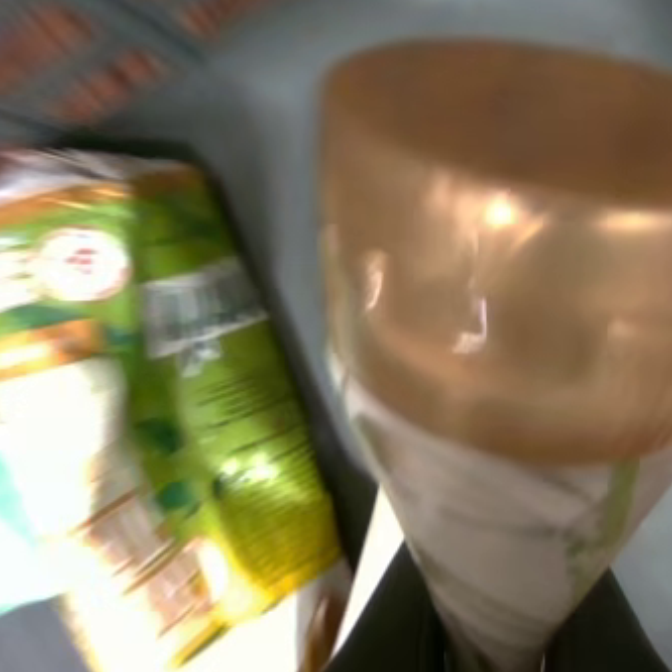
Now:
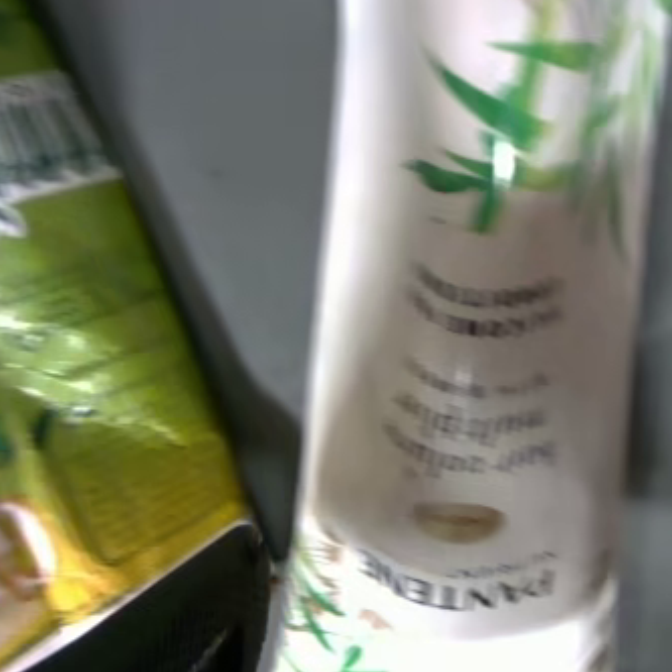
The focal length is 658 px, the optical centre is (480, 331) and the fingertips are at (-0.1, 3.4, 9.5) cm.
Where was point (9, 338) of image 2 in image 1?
[203, 426]
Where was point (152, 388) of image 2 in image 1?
[287, 461]
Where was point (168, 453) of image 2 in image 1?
[297, 507]
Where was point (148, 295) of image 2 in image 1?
[286, 396]
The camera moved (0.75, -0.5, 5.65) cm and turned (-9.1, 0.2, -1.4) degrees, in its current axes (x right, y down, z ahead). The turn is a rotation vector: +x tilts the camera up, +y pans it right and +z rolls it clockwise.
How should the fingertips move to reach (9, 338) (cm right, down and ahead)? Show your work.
Same point in image 1: (203, 426)
Lens distortion: small
Corrected for the turn = (203, 426) rotated by (9.1, -0.2, 1.4) degrees = (202, 314)
Parallax in x = 202 - 9 = 193 px
Pixels from centre = 202 - 480 = -278 px
Depth = (focal length * move right - pixels from centre * move ahead) / parallax = (658 * 0.75 - (-278) * 5.65) / 193 = (493.5 - (-1570.7)) / 193 = 2064.2 / 193 = 10.7 cm
Right of the camera = (x - centre x) * depth / focal length = (9 - 480) * 10.7 / 658 = -7.7 cm
Down from the camera = (y - centre y) * depth / focal length = (338 - 331) * 10.7 / 658 = 0.1 cm
Offset = (right, down, depth) - fingertips = (-7.7, 0.1, 10.7) - (-0.1, 3.4, 9.5) = (-7.6, -3.3, 1.2) cm
Between the fingers? no
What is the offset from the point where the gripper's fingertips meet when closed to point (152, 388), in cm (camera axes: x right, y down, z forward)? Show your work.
Same point in image 1: (287, 461)
Lens distortion: small
Corrected for the turn = (287, 461) rotated by (9.1, -0.2, 1.4) degrees = (286, 350)
Parallax in x = 286 - 152 = 134 px
Pixels from centre = 286 - 480 = -194 px
Depth = (focal length * move right - pixels from centre * move ahead) / parallax = (658 * 0.75 - (-194) * 5.65) / 134 = (493.5 - (-1096.1)) / 134 = 1589.6 / 134 = 11.9 cm
Right of the camera = (x - centre x) * depth / focal length = (152 - 480) * 11.9 / 658 = -5.9 cm
Down from the camera = (y - centre y) * depth / focal length = (388 - 331) * 11.9 / 658 = 1.0 cm
Offset = (right, down, depth) - fingertips = (-5.9, 1.0, 11.9) - (-0.1, 3.4, 9.5) = (-5.8, -2.4, 2.4) cm
Between the fingers? no
